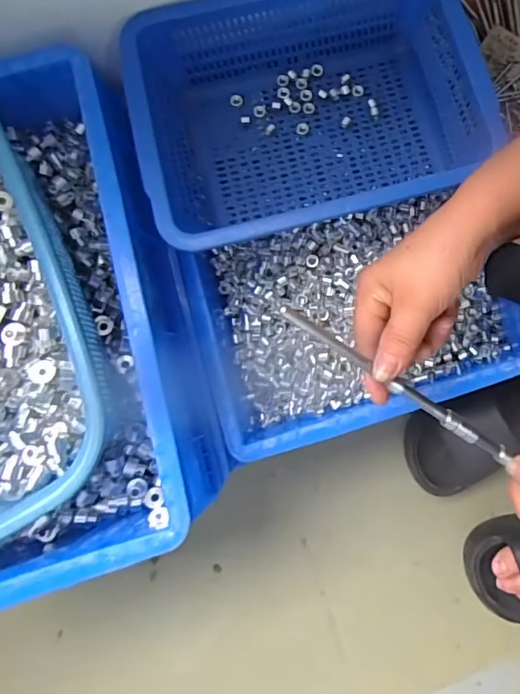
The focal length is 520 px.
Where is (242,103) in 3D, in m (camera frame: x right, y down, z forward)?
(-0.014, -0.260, 0.530)

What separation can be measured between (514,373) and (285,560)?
15.48 inches

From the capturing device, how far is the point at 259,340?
54.6 centimetres

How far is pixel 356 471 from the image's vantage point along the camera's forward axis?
687 mm

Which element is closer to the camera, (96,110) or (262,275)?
(96,110)

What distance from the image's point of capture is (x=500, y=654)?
0.660m

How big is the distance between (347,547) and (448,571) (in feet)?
0.413

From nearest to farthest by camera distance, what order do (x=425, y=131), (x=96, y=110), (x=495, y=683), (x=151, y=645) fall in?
(x=96, y=110)
(x=425, y=131)
(x=495, y=683)
(x=151, y=645)

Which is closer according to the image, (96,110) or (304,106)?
(96,110)

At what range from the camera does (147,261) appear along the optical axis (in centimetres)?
50.5

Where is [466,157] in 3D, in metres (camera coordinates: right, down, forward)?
(0.196, -0.179, 0.442)

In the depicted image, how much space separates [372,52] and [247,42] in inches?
5.31

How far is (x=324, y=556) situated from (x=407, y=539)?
0.346 ft

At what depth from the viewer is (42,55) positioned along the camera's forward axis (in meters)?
0.441

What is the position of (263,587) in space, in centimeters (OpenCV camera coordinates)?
(1.9, 28.5, 72.0)

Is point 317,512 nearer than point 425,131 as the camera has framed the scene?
No

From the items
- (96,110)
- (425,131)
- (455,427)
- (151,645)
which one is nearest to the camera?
(455,427)

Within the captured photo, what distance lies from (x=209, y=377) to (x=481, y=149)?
33.0 centimetres

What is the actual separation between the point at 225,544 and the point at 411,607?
241 millimetres

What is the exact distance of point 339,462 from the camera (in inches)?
27.13

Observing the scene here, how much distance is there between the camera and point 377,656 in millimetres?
688

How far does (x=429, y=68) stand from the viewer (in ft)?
1.511

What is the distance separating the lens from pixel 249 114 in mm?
528
